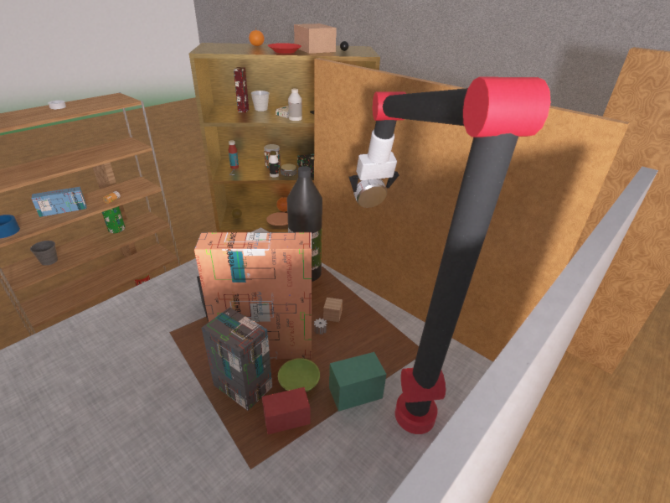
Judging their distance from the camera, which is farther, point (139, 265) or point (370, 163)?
point (139, 265)

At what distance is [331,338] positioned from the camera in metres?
0.952

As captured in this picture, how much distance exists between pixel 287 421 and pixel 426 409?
254 millimetres

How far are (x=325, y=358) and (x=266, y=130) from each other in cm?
156.9

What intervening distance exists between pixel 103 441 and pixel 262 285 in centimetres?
39.2

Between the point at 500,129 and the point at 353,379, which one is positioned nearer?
the point at 500,129

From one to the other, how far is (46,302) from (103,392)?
50.61 inches

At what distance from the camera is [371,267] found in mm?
1447

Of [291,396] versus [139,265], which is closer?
[291,396]

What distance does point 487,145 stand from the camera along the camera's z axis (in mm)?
434

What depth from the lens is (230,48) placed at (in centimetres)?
181.3

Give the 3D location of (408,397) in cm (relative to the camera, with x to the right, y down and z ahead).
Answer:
(12.8, 25.5, 71.6)

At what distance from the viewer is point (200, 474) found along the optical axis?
0.692 metres

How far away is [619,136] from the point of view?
800 mm

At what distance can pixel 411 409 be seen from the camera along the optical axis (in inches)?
29.56

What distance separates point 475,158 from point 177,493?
677 millimetres

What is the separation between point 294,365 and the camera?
87.0 cm

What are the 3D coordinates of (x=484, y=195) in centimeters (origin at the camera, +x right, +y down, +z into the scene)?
(17.0, -6.3, 46.7)

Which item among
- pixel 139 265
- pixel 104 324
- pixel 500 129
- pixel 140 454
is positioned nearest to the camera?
pixel 500 129

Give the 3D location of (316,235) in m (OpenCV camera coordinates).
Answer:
(-0.048, -0.041, 1.043)

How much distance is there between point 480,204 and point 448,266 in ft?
0.340

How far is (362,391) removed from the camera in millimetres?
785

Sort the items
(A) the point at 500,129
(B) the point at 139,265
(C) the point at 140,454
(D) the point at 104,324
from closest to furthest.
(A) the point at 500,129
(C) the point at 140,454
(D) the point at 104,324
(B) the point at 139,265
